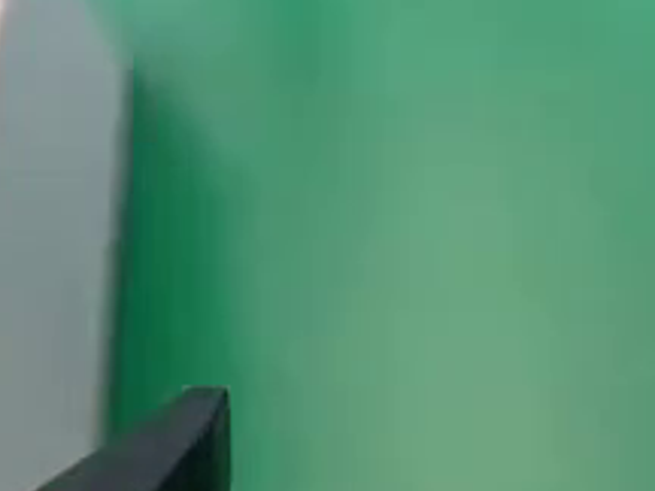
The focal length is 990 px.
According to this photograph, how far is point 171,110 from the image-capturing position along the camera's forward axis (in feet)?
0.80

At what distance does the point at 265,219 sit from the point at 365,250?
0.03m

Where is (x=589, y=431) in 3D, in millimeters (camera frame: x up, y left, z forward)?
(-31, -43, 162)

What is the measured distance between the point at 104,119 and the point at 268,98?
0.04 metres

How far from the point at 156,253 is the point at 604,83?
10.2 centimetres

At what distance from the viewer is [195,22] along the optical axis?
260mm

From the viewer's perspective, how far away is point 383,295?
19.1cm

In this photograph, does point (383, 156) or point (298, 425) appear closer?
point (298, 425)

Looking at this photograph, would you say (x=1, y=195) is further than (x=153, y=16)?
No

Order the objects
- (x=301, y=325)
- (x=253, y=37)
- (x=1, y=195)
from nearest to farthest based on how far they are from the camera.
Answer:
(x=1, y=195) → (x=301, y=325) → (x=253, y=37)

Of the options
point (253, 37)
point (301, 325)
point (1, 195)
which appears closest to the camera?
point (1, 195)

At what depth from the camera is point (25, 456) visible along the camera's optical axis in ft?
0.51

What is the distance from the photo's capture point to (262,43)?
0.25m

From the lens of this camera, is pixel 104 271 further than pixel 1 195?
Yes

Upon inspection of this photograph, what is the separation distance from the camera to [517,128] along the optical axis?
20.4cm

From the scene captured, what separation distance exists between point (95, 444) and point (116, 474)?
110 mm

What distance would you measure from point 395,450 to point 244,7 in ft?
0.44

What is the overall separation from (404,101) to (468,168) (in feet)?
0.09

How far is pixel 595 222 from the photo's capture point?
7.26 inches

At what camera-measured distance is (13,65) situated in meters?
0.18

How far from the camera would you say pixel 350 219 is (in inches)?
8.05

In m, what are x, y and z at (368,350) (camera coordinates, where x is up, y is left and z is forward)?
(-0.020, -0.008, 0.185)

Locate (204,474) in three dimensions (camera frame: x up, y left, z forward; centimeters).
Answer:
(-2.1, 1.1, 9.1)
